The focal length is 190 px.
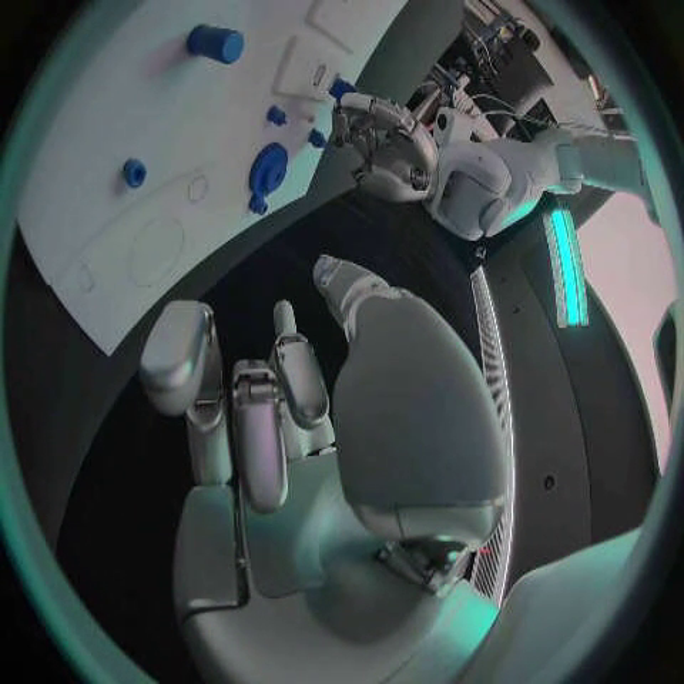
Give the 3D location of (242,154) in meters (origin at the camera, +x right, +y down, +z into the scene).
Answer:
(-0.098, -0.160, 0.155)

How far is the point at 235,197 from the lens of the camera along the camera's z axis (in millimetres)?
192

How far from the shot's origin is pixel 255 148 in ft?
0.539

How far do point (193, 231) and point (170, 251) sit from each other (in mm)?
31

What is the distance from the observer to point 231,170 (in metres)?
0.157

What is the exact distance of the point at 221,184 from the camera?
0.159m

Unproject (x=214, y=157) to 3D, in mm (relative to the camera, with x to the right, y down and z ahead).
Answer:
(-112, -137, 127)

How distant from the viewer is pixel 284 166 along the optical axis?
0.675ft

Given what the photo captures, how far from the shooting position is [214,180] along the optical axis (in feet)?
0.479

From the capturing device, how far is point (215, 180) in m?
0.148

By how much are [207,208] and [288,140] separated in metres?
0.130

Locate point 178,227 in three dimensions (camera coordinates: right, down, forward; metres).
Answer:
(-0.154, -0.090, 0.140)

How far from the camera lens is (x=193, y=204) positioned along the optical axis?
0.461ft

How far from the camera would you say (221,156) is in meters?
0.133
